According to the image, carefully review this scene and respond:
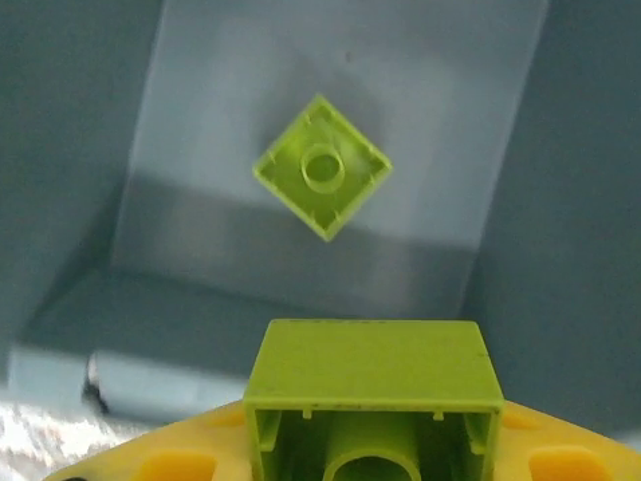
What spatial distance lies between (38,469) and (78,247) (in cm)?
10.2

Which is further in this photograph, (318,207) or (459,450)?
(318,207)

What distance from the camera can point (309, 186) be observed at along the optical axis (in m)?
0.169

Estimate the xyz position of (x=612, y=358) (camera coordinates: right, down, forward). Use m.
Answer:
(0.063, 0.026, 0.109)

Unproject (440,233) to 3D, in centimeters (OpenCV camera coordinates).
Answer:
(4.5, -0.3, 19.4)

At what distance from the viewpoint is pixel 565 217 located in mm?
140

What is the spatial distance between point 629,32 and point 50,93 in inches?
5.59

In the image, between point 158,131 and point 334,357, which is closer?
point 334,357

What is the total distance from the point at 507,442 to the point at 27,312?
0.121m

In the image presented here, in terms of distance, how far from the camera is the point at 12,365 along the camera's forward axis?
0.133 m

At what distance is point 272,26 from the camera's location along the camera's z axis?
0.586 feet

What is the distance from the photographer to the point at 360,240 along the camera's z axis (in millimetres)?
192

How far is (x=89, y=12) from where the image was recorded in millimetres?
126

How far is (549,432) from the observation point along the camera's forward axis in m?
0.061

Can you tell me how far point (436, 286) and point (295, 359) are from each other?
0.140 meters

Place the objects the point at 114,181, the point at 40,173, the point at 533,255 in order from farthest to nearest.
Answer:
the point at 114,181 > the point at 533,255 > the point at 40,173

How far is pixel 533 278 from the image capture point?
0.150 metres
